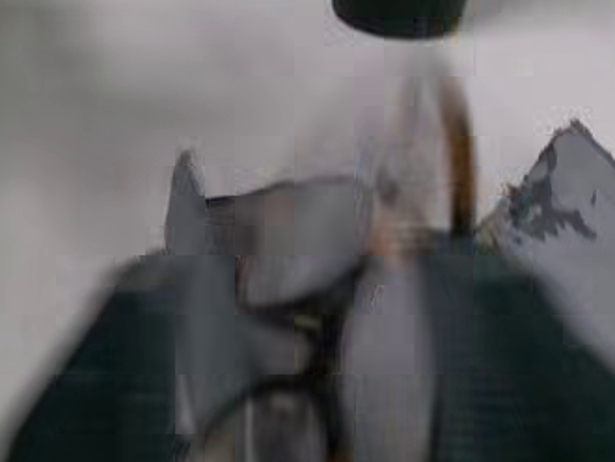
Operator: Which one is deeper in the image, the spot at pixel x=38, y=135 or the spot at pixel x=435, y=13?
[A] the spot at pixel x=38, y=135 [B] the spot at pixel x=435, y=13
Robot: B
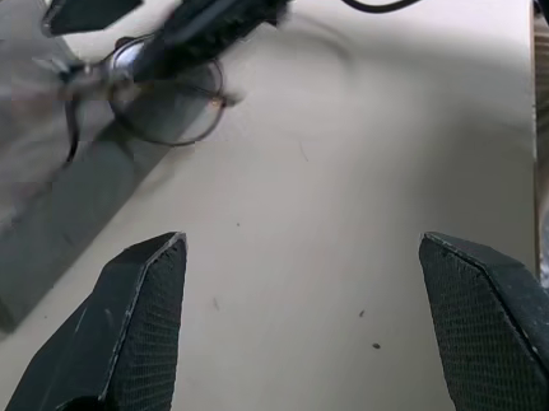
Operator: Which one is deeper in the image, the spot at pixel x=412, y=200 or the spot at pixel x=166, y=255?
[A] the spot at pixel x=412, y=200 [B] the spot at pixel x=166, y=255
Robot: A
